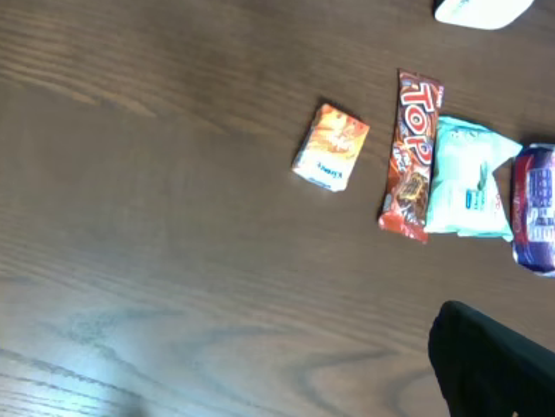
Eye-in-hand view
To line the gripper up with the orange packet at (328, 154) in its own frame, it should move 12 cm to the right and 12 cm down.
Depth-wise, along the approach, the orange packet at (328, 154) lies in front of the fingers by 34 cm.
